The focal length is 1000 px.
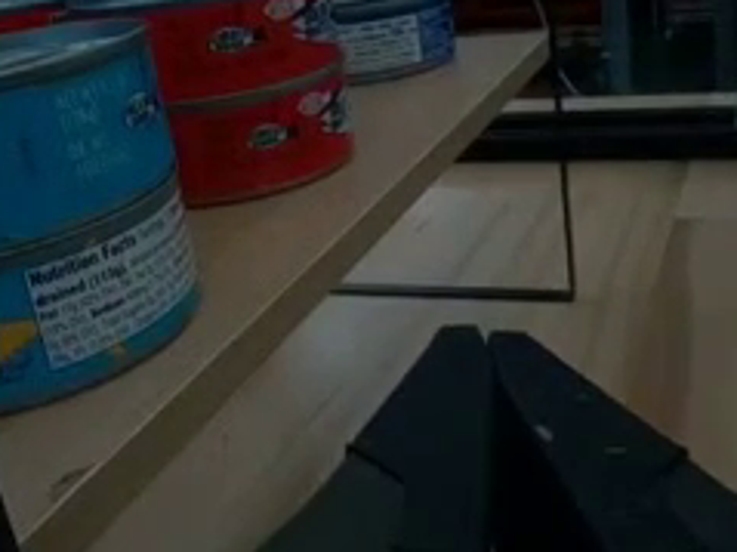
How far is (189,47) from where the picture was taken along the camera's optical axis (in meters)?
0.288

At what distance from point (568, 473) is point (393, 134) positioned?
299 mm

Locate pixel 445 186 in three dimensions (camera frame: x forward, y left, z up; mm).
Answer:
(739, -57, 67)

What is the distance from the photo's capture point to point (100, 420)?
202mm

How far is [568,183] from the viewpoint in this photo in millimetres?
679

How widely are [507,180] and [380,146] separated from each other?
396 millimetres

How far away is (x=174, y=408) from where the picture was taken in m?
0.208

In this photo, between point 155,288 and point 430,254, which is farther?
point 430,254

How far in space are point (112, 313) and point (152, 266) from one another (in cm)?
1.5

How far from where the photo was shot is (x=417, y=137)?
0.357 meters

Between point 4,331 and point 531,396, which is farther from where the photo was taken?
point 4,331

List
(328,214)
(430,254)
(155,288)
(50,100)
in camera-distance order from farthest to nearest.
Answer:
(430,254) → (328,214) → (155,288) → (50,100)

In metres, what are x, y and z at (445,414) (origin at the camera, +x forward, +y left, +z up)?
(0.084, -0.006, -0.011)

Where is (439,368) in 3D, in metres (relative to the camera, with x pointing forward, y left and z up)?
(0.096, -0.007, -0.009)

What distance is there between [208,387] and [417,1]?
0.843 ft

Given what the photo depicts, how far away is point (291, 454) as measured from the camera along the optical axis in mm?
448

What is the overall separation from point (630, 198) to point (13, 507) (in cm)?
55.0

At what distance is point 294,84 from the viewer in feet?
0.990

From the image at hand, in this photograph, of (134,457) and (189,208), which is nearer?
(134,457)

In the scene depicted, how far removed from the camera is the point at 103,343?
21.1 cm

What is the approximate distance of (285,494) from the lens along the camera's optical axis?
422 mm

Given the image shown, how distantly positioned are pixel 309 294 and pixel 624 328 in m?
0.284

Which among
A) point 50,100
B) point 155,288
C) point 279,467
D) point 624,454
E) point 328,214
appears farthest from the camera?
point 279,467
